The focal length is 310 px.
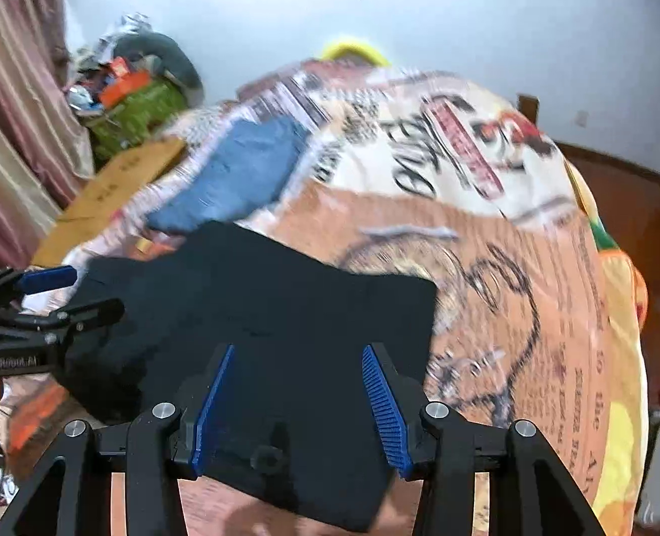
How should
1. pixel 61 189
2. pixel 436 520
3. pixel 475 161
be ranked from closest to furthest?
pixel 436 520
pixel 475 161
pixel 61 189

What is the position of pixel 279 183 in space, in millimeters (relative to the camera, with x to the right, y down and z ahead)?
(-74, -126, 444)

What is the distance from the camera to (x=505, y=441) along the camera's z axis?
6.5 cm

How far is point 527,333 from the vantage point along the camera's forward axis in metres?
0.248

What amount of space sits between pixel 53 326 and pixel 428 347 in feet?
0.838

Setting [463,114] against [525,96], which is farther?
[525,96]

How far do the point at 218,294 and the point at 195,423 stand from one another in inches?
8.45

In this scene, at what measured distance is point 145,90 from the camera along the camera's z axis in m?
1.209

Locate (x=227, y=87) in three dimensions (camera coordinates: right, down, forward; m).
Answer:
(-0.552, -1.032, 1.481)

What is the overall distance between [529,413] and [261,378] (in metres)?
0.221

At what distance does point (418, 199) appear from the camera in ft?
1.217

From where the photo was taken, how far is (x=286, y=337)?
238 millimetres

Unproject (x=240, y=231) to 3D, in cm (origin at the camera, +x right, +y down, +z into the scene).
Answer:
(-9.6, -4.0, 32.4)

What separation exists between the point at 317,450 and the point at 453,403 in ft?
0.334

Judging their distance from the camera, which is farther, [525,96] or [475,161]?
[525,96]

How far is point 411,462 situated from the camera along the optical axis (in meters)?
0.062

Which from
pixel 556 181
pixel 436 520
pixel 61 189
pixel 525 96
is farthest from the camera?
pixel 61 189

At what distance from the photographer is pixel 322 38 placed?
47.40 inches

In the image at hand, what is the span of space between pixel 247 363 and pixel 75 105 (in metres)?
1.945

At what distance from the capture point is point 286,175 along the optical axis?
465 mm

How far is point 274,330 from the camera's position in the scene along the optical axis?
0.242 meters

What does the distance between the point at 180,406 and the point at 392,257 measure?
27.6 centimetres

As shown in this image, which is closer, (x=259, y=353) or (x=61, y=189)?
(x=259, y=353)
